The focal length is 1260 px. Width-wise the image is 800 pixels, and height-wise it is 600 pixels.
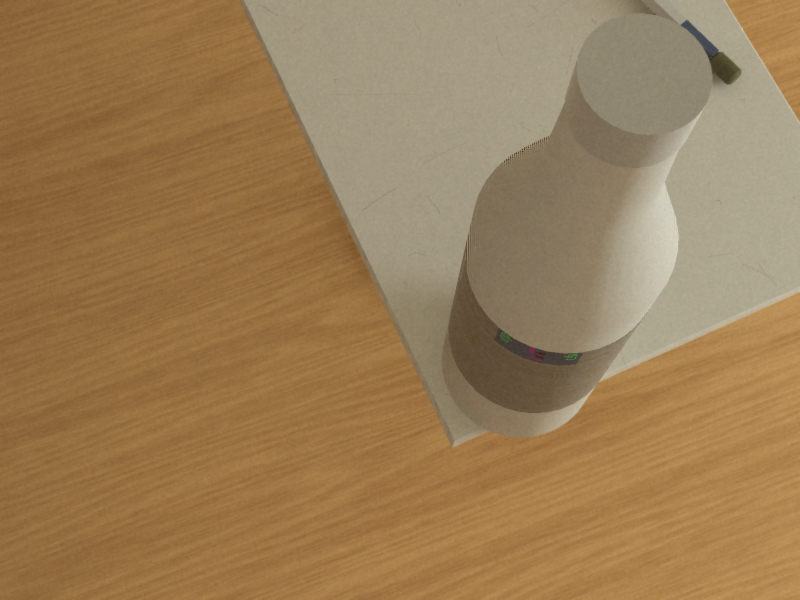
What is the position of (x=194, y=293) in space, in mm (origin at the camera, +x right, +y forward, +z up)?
(-104, 640, 3)

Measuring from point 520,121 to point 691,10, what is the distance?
9.4cm

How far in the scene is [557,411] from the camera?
451mm

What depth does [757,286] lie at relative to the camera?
509mm

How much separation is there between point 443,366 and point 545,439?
15.1 cm

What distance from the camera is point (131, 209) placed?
2.144 ft

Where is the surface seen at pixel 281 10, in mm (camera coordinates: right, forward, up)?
(-51, 543, 125)

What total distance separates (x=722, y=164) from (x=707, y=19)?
0.227 feet

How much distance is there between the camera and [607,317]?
0.352 meters

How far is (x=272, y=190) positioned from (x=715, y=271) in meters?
0.249

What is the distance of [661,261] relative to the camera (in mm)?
348

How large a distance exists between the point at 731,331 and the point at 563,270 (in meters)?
0.332

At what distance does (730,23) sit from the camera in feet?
1.797

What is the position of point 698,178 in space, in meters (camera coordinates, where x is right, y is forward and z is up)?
(0.124, 0.523, 0.050)

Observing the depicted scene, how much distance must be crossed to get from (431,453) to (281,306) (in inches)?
4.19

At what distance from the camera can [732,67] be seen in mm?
531

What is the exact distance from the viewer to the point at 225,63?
0.683 meters

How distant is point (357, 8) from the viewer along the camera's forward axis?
0.544 metres

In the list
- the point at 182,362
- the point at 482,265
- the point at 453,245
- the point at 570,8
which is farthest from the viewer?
the point at 182,362

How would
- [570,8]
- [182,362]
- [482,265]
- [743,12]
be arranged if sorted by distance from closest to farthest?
[482,265], [570,8], [182,362], [743,12]

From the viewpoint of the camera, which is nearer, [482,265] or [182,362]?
[482,265]

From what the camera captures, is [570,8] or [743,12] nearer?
[570,8]

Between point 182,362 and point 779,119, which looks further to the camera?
point 182,362
